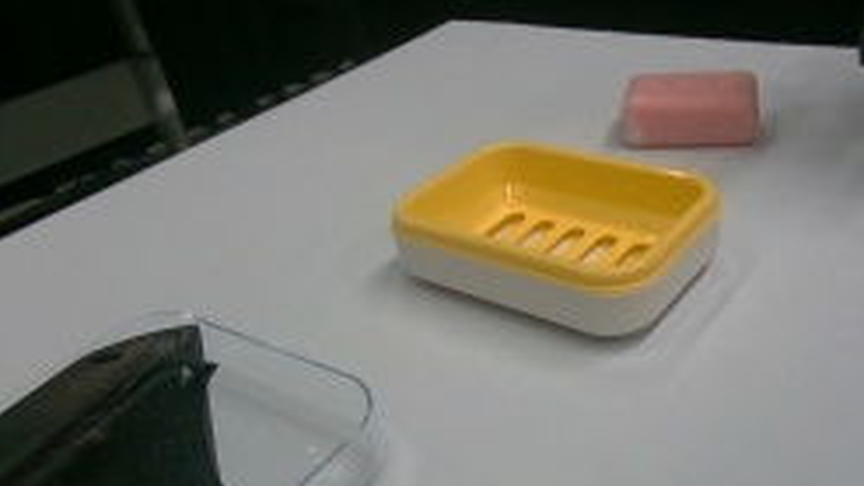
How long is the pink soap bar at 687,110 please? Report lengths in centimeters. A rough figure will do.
In real life, the pink soap bar at 687,110 is about 7 centimeters long.
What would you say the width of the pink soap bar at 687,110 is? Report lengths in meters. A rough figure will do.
A gripper closing on the pink soap bar at 687,110 needs an opening of about 0.04 meters.
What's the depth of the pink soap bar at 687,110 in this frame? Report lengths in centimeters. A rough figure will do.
The camera is separated from the pink soap bar at 687,110 by 43 centimeters.
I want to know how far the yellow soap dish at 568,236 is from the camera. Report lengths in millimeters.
The yellow soap dish at 568,236 lies at roughly 359 millimeters from the camera.
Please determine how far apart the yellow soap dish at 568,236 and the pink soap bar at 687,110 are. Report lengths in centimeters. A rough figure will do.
distance from the yellow soap dish at 568,236 to the pink soap bar at 687,110 is roughly 13 centimeters
